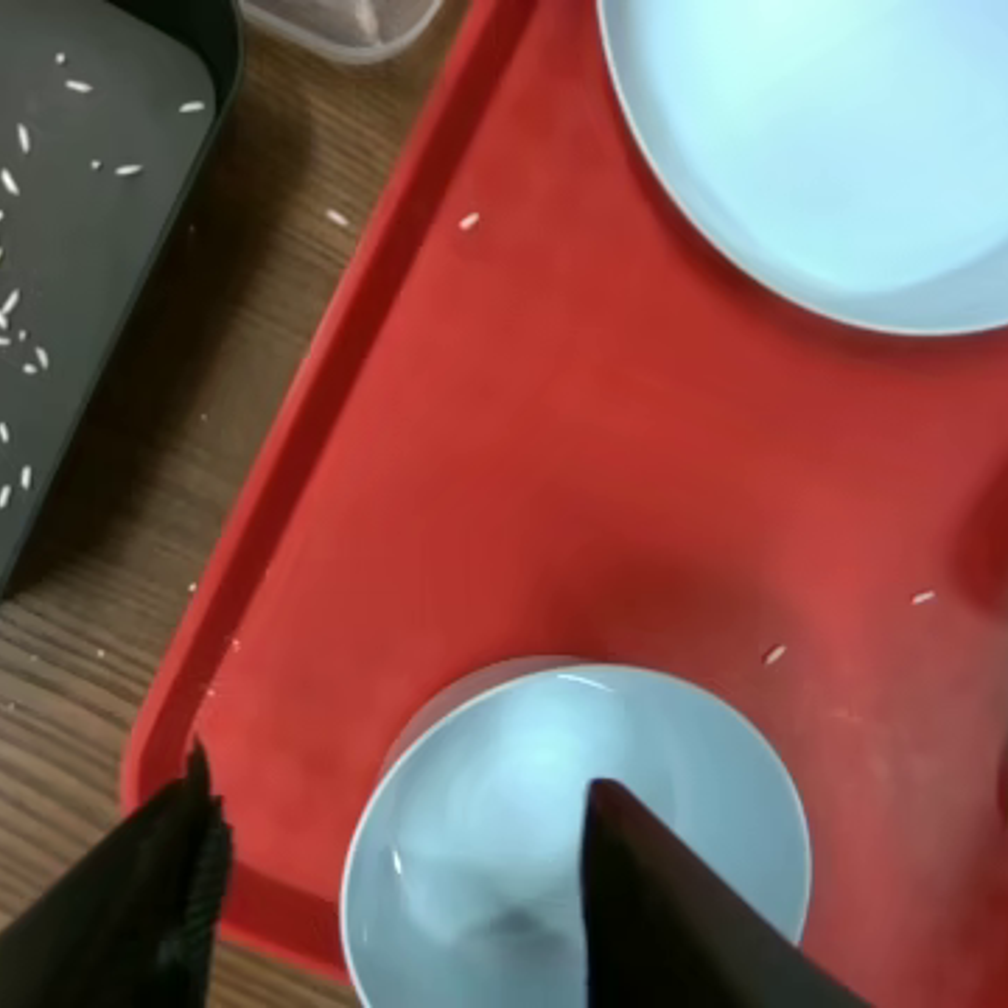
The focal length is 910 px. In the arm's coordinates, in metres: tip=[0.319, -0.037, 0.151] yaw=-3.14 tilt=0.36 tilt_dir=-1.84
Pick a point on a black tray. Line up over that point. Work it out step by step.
Black tray: at (155, 51)
Going straight down, the gripper lands at: (339, 563)
Gap right in the image ≈ -0.048 m
Gap up in the image ≈ 0.132 m
Image right, in the arm's axes = (cos(yaw), sin(yaw)) = (cos(-3.14), sin(-3.14)) = (-1.000, -0.002)
Image up, in the arm's axes = (-sin(yaw), cos(yaw)) = (0.002, -1.000)
Move = gap right · image right + gap up · image up = -0.048 · (-1.000, -0.002) + 0.132 · (0.002, -1.000) = (0.048, -0.132) m
New position = tip + move = (0.319, -0.037) + (0.048, -0.132) = (0.367, -0.169) m
Length of the move = √(0.048² + (-0.132)²) = 0.140 m
Lined up already (within 0.02 m)? 0.140 ≥ 0.02, so no
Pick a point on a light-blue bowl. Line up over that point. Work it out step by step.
Light-blue bowl: at (933, 155)
Going straight down, the gripper lands at: (339, 563)
Gap right in the image ≈ 0.164 m
Gap up in the image ≈ 0.116 m
Image right, in the arm's axes = (cos(yaw), sin(yaw)) = (cos(-3.14), sin(-3.14)) = (-1.000, -0.002)
Image up, in the arm's axes = (-sin(yaw), cos(yaw)) = (0.002, -1.000)
Move = gap right · image right + gap up · image up = 0.164 · (-1.000, -0.002) + 0.116 · (0.002, -1.000) = (-0.164, -0.116) m
New position = tip + move = (0.319, -0.037) + (-0.164, -0.116) = (0.155, -0.153) m
Length of the move = √((-0.164)² + (-0.116)²) = 0.201 m
Lined up already (within 0.02 m)? 0.201 ≥ 0.02, so no
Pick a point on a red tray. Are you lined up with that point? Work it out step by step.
Red tray: at (614, 466)
Going straight down, the gripper lands at: (339, 563)
Gap right in the image ≈ 0.077 m
Gap up in the image ≈ 0.028 m
Image right, in the arm's axes = (cos(yaw), sin(yaw)) = (cos(-3.14), sin(-3.14)) = (-1.000, -0.002)
Image up, in the arm's axes = (-sin(yaw), cos(yaw)) = (0.002, -1.000)
Move = gap right · image right + gap up · image up = 0.077 · (-1.000, -0.002) + 0.028 · (0.002, -1.000) = (-0.077, -0.028) m
New position = tip + move = (0.319, -0.037) + (-0.077, -0.028) = (0.242, -0.065) m
Length of the move = √((-0.077)² + (-0.028)²) = 0.082 m
Lined up (within 0.02 m)? 0.082 ≥ 0.02, so no
